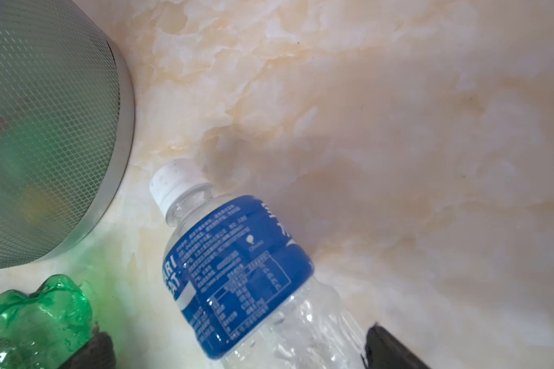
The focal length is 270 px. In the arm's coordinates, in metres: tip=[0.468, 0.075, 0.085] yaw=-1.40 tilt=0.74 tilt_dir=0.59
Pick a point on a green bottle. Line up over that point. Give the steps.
Green bottle: pixel (33, 329)
Going straight down, the gripper lands at: (244, 334)
Offset right in the image ≈ -0.140 m
Offset up in the image ≈ -0.014 m
Image right, in the arm's axes = (cos(yaw), sin(yaw)) = (cos(-1.40), sin(-1.40)) = (0.170, -0.985)
Image up, in the arm's axes = (-sin(yaw), cos(yaw)) = (0.985, 0.170)
Move = offset right × image right + offset up × image up = -0.140 × (0.170, -0.985) + (-0.014) × (0.985, 0.170) = (-0.038, 0.136) m
Target = tip + move = (0.468, 0.075) + (-0.038, 0.136) = (0.430, 0.211) m
Length of the move = √((-0.038)² + 0.136²) = 0.141 m
Already lined up (within 0.02 m)? 0.141 ≥ 0.02, so no
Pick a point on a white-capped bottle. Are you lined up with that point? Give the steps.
White-capped bottle: pixel (251, 286)
Going straight down, the gripper lands at: (244, 334)
Offset right in the image ≈ 0.002 m
Offset up in the image ≈ 0.017 m
Image right, in the arm's axes = (cos(yaw), sin(yaw)) = (cos(-1.40), sin(-1.40)) = (0.170, -0.985)
Image up, in the arm's axes = (-sin(yaw), cos(yaw)) = (0.985, 0.170)
Move = offset right × image right + offset up × image up = 0.002 × (0.170, -0.985) + 0.017 × (0.985, 0.170) = (0.017, 0.001) m
Target = tip + move = (0.468, 0.075) + (0.017, 0.001) = (0.485, 0.076) m
Length of the move = √(0.017² + 0.001²) = 0.017 m
Lined up (within 0.02 m)? 0.017 < 0.02, so yes
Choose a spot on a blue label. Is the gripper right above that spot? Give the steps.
Blue label: pixel (235, 266)
Going straight down, the gripper lands at: (244, 334)
Offset right in the image ≈ -0.005 m
Offset up in the image ≈ 0.024 m
Image right, in the arm's axes = (cos(yaw), sin(yaw)) = (cos(-1.40), sin(-1.40)) = (0.170, -0.985)
Image up, in the arm's axes = (-sin(yaw), cos(yaw)) = (0.985, 0.170)
Move = offset right × image right + offset up × image up = -0.005 × (0.170, -0.985) + 0.024 × (0.985, 0.170) = (0.023, 0.009) m
Target = tip + move = (0.468, 0.075) + (0.023, 0.009) = (0.491, 0.084) m
Length of the move = √(0.023² + 0.009²) = 0.025 m
Lined up (within 0.02 m)? 0.025 ≥ 0.02, so no
